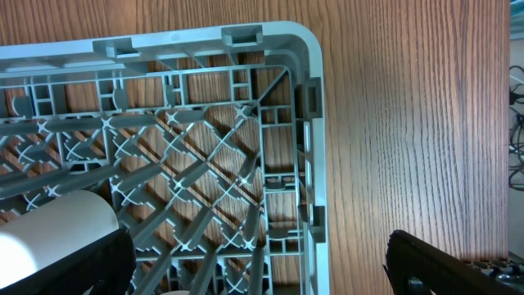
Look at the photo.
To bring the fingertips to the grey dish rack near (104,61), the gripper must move 14cm left, 4cm up and 16cm forward.
